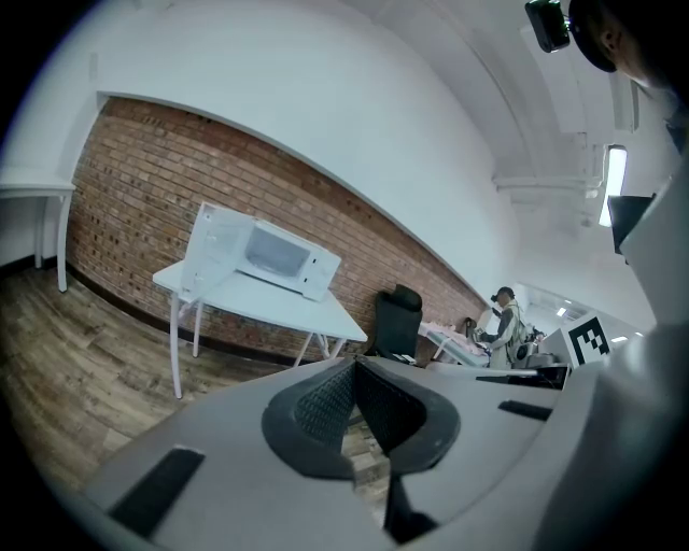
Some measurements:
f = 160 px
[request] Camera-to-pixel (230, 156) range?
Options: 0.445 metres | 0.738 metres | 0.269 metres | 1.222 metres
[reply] 0.738 metres
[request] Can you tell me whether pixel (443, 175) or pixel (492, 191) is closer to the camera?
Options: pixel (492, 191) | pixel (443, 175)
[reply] pixel (443, 175)
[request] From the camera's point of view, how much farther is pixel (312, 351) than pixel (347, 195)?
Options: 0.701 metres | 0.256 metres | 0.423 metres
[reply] 0.256 metres
